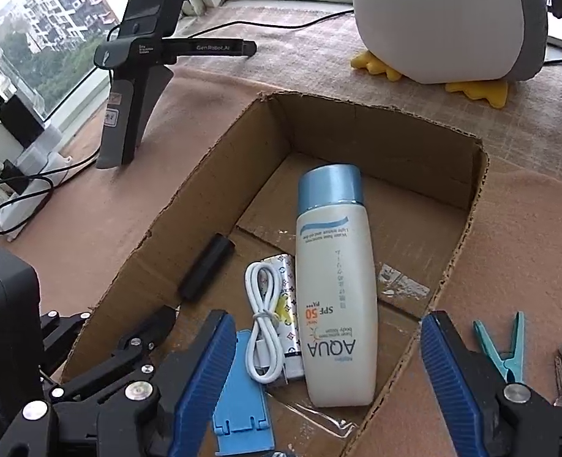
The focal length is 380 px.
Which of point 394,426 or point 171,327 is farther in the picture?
point 171,327

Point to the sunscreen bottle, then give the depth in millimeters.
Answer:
(338, 297), 201 millimeters

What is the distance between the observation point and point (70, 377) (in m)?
0.207

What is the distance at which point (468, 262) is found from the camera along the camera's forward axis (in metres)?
0.216

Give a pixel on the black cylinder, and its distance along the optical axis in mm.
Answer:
(206, 266), 264 mm

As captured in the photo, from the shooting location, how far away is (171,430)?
2.74 inches

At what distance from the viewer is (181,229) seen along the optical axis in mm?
254

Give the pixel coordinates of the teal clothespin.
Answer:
(518, 347)

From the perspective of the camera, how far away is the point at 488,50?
9.41 inches

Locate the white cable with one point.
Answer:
(264,321)

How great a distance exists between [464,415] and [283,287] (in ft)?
0.561

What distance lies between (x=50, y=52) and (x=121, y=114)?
257mm

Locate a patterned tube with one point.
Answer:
(286,285)

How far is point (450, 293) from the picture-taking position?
0.211m

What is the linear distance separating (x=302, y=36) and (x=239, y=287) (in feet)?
1.015

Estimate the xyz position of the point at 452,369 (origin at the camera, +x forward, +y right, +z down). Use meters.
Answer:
(0.083, 0.042, 0.036)

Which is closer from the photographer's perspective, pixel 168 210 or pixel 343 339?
pixel 343 339

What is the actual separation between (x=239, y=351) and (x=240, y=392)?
2.6 centimetres

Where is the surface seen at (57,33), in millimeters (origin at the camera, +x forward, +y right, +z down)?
(447, -350, -288)

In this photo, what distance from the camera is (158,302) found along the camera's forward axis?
25.6 cm

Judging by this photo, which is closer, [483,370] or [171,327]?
[483,370]

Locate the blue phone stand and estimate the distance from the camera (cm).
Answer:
[240, 413], 20.6 cm

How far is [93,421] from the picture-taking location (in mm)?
72
